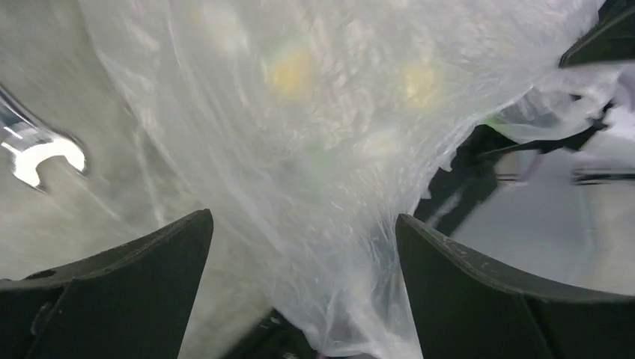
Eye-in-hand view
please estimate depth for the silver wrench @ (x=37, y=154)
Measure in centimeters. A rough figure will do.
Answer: 25
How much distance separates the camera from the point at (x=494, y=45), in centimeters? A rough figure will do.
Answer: 30
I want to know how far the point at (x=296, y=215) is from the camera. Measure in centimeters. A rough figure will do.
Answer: 34
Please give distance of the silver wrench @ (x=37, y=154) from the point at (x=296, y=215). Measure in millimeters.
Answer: 224
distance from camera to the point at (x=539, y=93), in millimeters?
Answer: 319
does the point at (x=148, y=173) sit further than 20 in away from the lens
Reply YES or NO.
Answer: NO
